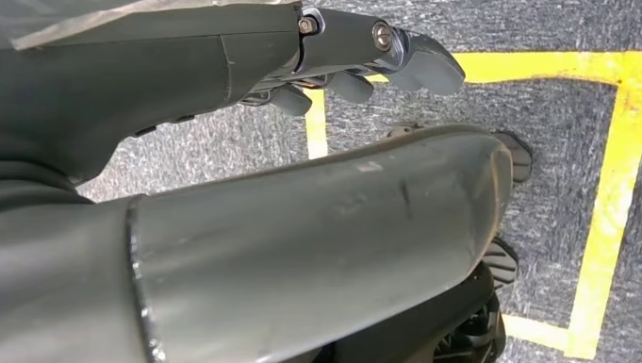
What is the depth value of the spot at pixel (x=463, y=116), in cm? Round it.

60 cm

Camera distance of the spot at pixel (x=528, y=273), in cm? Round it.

62 cm

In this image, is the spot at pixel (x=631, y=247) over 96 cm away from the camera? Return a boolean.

false

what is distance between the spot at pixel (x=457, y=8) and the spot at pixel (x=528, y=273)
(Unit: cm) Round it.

41 cm

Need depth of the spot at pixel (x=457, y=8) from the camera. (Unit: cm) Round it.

55 cm

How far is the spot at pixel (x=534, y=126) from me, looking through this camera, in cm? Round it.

54 cm

